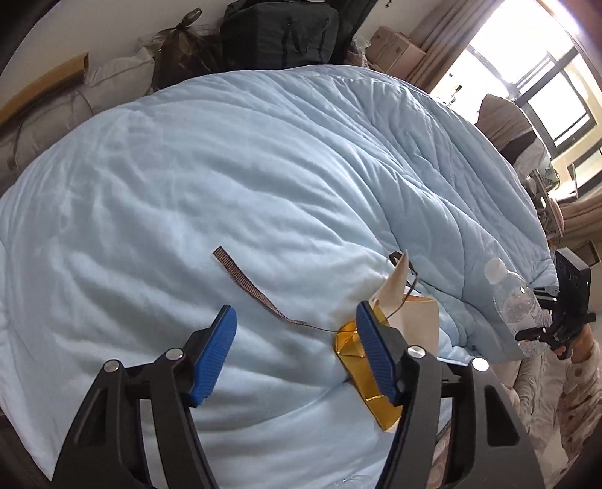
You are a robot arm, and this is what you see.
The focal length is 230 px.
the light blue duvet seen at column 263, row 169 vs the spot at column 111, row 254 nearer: spot at column 111, row 254
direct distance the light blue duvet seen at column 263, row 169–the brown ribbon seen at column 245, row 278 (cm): 8.5
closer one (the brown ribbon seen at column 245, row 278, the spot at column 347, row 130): brown ribbon seen at column 245, row 278
